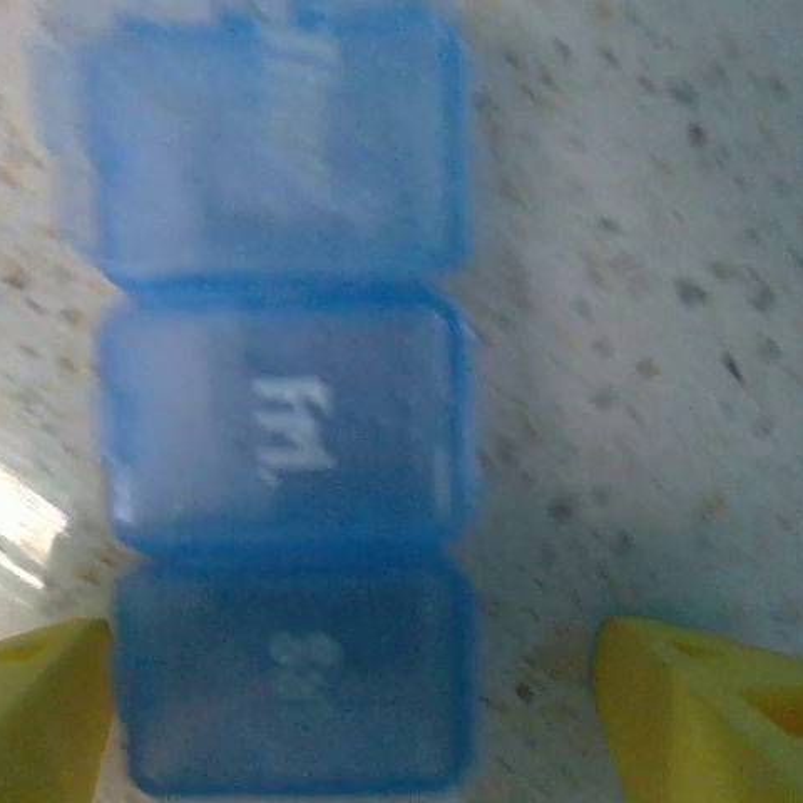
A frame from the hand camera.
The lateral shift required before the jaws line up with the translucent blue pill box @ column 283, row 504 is 10 mm left.
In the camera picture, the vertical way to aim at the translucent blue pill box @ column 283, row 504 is up.
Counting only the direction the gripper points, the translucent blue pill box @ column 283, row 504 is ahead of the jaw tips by 9 mm.
